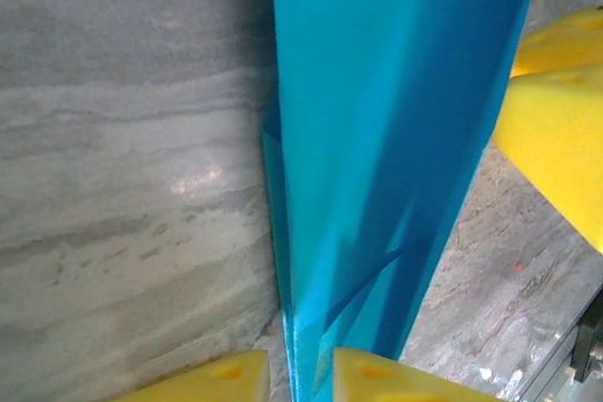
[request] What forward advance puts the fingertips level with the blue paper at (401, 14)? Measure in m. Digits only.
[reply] 0.025
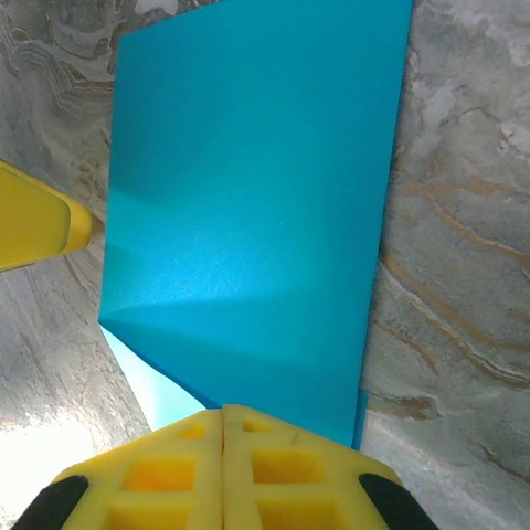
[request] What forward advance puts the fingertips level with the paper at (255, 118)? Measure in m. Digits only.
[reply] 0.063
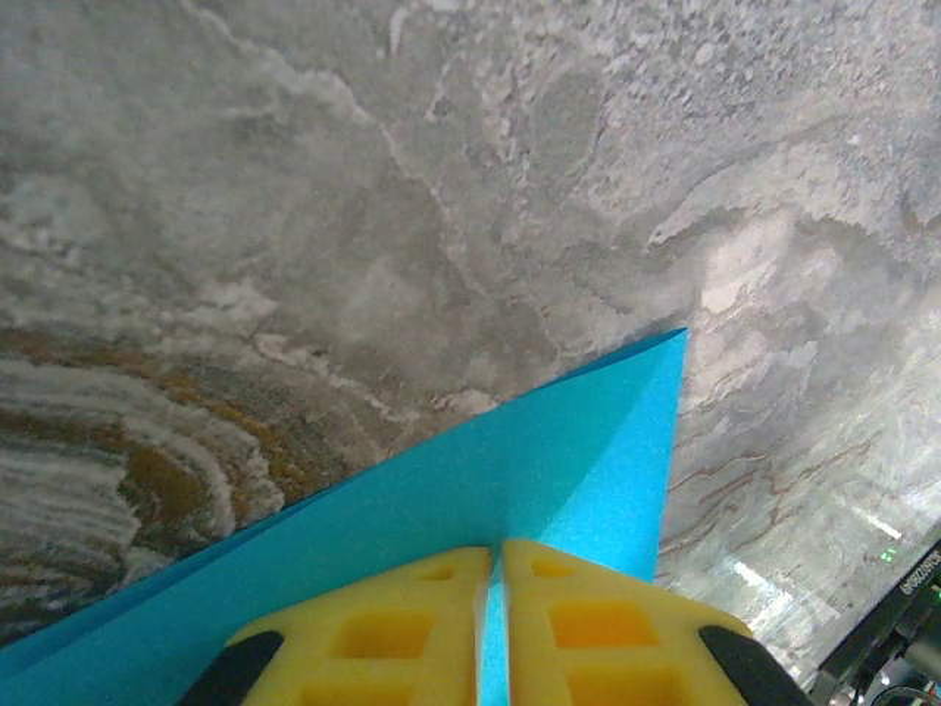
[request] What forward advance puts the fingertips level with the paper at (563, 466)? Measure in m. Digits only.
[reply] 0.006
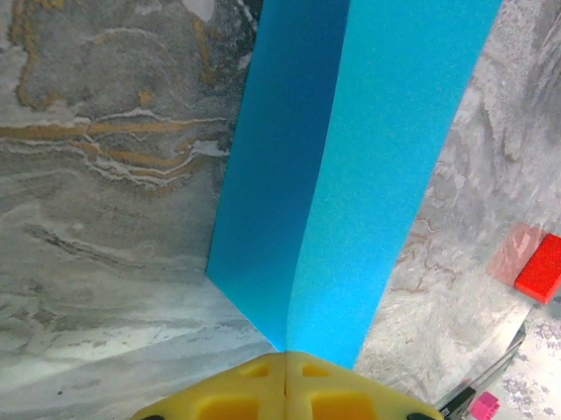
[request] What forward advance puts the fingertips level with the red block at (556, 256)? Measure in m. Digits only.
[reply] 0.256
